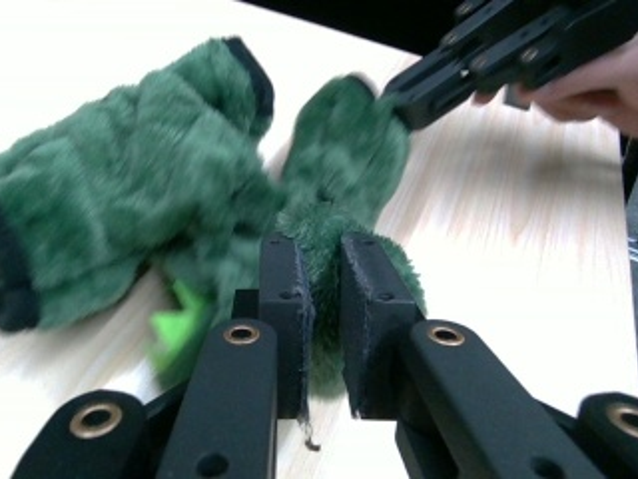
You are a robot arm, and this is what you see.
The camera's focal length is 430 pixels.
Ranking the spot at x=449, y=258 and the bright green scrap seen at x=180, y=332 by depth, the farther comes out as the spot at x=449, y=258.
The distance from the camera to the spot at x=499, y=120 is 36.3 centimeters.
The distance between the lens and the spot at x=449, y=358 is 6.5 centimeters.
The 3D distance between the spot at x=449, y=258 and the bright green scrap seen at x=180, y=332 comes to 15.6 centimeters.
